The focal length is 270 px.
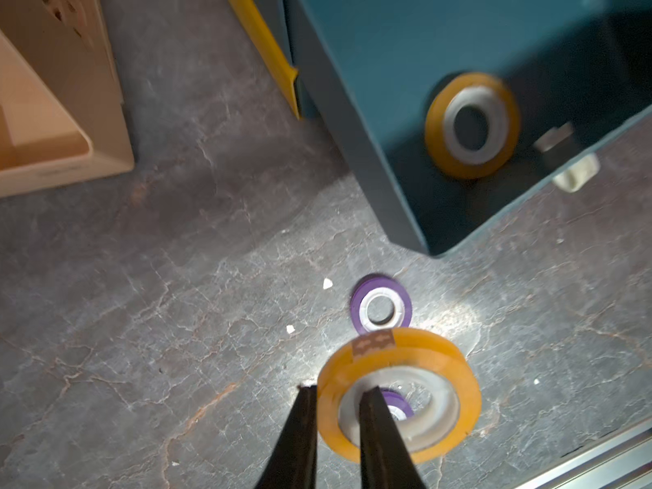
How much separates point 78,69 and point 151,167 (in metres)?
0.068

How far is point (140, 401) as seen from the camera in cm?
23.8

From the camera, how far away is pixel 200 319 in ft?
0.775

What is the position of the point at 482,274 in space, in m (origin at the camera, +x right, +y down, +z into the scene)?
(0.143, 0.025, 0.244)

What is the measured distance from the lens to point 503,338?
0.811 feet

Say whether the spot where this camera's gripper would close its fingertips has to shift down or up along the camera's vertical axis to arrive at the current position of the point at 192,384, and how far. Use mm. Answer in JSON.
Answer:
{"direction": "down", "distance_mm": 61}

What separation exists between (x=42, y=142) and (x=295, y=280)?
0.707 ft

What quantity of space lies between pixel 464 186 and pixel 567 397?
0.795 feet

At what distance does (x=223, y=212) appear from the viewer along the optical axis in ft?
0.764

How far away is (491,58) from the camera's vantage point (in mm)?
158

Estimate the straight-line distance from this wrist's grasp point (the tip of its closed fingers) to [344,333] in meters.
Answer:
0.148

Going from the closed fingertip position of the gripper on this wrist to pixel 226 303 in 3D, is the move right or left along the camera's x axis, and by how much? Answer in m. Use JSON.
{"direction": "left", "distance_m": 0.088}

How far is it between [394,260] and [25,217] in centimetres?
30.0

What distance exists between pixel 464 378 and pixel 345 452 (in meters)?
0.040

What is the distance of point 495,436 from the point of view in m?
0.251

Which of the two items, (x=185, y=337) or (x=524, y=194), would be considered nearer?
(x=524, y=194)

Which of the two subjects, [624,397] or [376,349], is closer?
[376,349]

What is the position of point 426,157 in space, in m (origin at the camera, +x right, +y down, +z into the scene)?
(0.060, -0.049, 0.161)

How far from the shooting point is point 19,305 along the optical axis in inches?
9.09

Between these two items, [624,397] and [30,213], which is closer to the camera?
[30,213]

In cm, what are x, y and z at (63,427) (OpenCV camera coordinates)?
(-21.6, 14.1, 23.7)

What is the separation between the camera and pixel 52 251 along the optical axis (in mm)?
230

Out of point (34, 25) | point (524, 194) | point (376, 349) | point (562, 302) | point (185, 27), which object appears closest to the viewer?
point (376, 349)

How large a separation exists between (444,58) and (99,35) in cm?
25.1

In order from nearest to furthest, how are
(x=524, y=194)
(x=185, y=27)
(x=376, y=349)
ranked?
1. (x=376, y=349)
2. (x=524, y=194)
3. (x=185, y=27)

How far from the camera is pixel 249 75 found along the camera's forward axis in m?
0.228

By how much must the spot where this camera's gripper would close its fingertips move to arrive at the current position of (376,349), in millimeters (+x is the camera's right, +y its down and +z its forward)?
(10, -22, -18)
